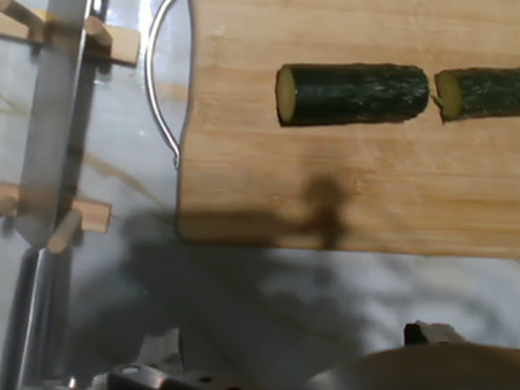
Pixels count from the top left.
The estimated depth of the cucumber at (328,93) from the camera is 0.364 metres.
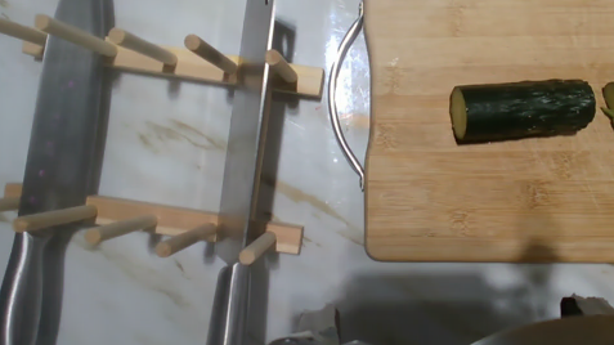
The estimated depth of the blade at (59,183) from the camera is 0.393 metres.
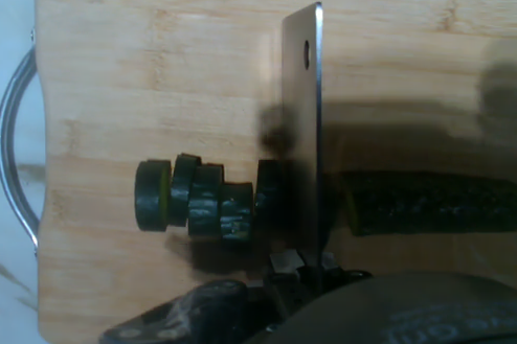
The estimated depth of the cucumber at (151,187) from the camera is 0.227 metres.
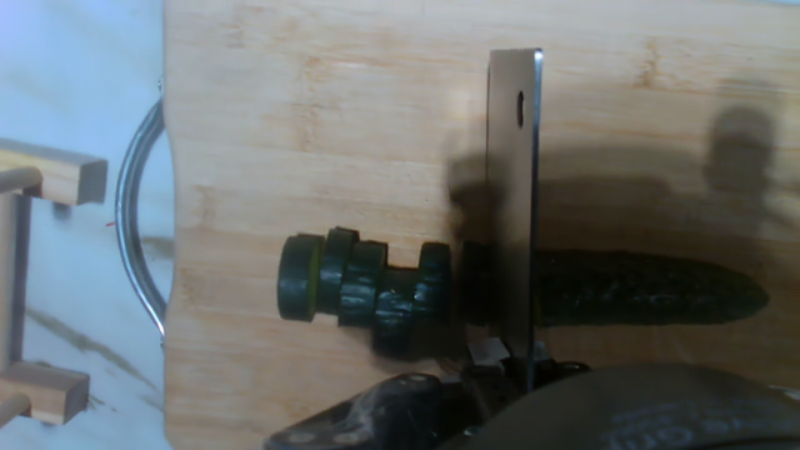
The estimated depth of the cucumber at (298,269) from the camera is 0.229 metres.
